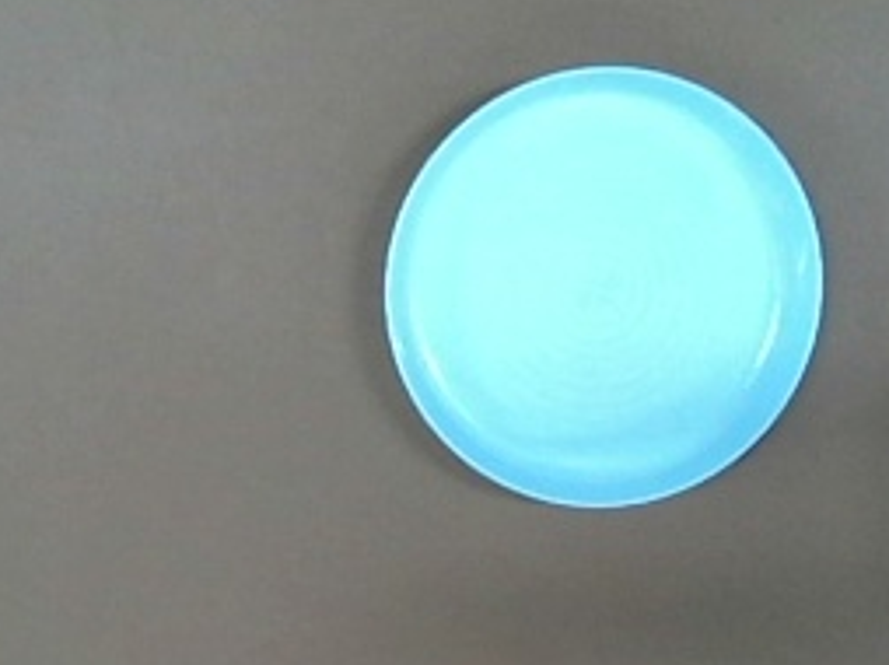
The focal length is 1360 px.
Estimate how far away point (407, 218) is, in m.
0.568
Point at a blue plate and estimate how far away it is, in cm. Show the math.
Position in the image: (603, 281)
Edges: (603, 68), (603, 505)
Apparent size = 505 - 68 = 437 px
Real size ≈ 18.4 cm
Depth = focal length · real size / apparent size = 1360 · 18.4 / 437 = 57.3 cm
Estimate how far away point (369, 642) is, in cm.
61.5
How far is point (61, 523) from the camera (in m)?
0.603
